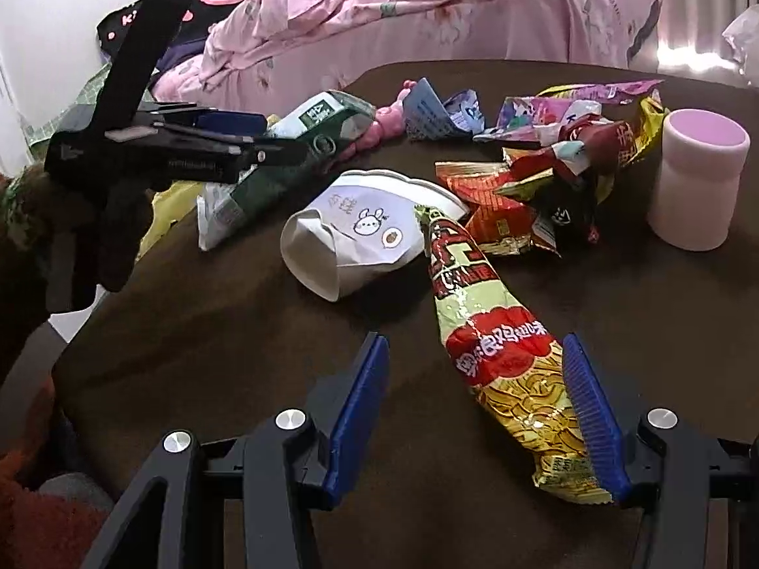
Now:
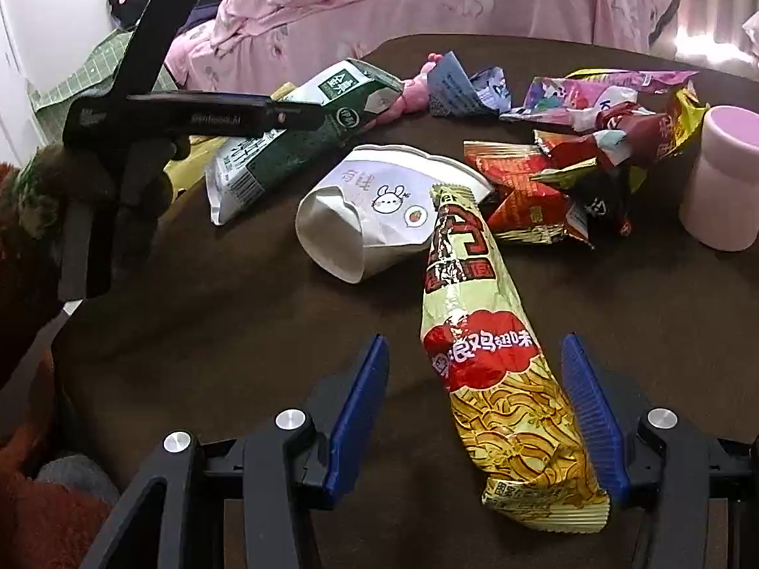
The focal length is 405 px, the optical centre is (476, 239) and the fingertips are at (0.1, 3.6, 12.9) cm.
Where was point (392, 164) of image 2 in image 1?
[373, 188]
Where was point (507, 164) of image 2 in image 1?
[476, 182]
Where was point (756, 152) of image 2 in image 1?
[715, 150]
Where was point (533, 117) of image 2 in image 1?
[504, 136]
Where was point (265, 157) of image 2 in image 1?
[247, 185]
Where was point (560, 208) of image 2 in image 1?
[525, 220]
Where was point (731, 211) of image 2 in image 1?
[697, 211]
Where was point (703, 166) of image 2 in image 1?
[665, 169]
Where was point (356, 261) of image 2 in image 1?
[333, 281]
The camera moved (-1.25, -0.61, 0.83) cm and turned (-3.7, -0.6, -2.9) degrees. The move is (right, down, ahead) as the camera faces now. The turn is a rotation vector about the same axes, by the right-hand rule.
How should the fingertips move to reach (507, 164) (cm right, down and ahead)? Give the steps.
In image 1: (476, 182)
Lens distortion: small
Corrected for the turn = (476, 182) rotated by (3.7, 0.6, 2.9) degrees = (484, 155)
Disparity in x = 484 − 507 = -23 px
Pixels from centre = 484 − 476 = 8 px
Depth = (focal length × move right − pixels from centre × move ahead) ÷ disparity = (405 × (-1.25) − 8 × 0.83) ÷ (-23) = (-506.25 − 6.64) ÷ (-23) = -512.89 ÷ (-23) = 22.3 cm
Right of the camera = (x − centre x) × depth ÷ focal length = (507 − 476) × 22.3 ÷ 405 = 1.7 cm
Down from the camera = (y − centre y) × depth ÷ focal length = (164 − 239) × 22.3 ÷ 405 = -4.1 cm
Offset = (right, down, depth) − fingertips = (1.7, -4.1, 22.3) − (0.1, 3.6, 12.9) = (1.6, -7.7, 9.4) cm
Would the fingertips close on that exact spot? no
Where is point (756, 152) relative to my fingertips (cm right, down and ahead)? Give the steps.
In image 1: (715, 150)
Lens distortion: too large to triangulate
Depth by eye ≈ 15.5 cm
Right of the camera ≈ 13.3 cm
Down from the camera ≈ -4.1 cm
Offset = (right, down, depth) − fingertips = (13.3, -4.1, 15.5) − (0.1, 3.6, 12.9) = (13.2, -7.7, 2.6) cm
Would the fingertips close on that exact spot? no
